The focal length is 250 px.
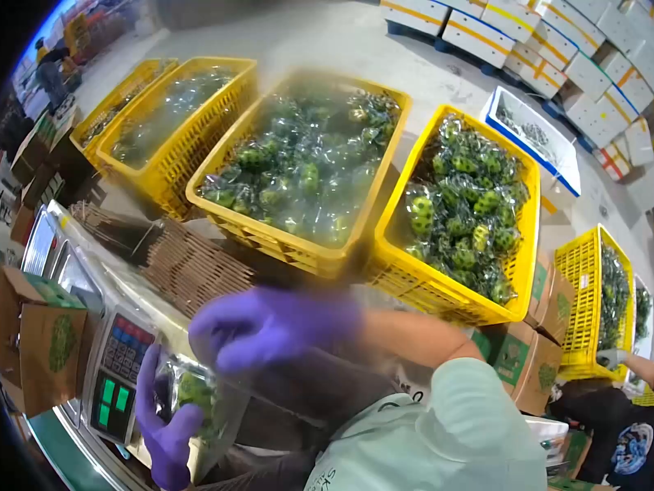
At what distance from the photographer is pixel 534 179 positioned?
1.921 feet

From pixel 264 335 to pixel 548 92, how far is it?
8.512 ft

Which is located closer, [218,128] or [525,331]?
[525,331]

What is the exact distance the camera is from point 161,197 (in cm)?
64.7

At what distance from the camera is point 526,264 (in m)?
0.49

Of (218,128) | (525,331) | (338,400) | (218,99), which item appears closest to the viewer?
(338,400)

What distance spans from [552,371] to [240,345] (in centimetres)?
91.1

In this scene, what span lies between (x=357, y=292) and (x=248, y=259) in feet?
1.20

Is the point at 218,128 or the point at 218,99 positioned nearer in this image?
the point at 218,99

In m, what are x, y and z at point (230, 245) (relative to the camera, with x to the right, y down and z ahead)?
(-0.312, -0.002, 0.771)

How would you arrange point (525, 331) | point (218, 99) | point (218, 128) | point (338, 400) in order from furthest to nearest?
point (218, 128)
point (218, 99)
point (525, 331)
point (338, 400)

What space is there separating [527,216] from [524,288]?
9.45 inches

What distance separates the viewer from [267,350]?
20.0 centimetres

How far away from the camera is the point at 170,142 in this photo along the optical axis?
555 millimetres

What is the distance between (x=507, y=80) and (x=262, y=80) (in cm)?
205.4

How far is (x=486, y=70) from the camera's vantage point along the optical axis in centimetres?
136.1

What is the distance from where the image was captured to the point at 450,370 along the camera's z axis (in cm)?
22.7

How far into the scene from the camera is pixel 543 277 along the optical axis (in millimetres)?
599

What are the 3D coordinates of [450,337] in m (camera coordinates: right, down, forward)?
(0.158, 0.120, 0.283)

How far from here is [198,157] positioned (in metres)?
0.72

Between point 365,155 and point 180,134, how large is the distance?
55.4cm

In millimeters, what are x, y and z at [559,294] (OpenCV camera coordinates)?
(805, 172, 584)
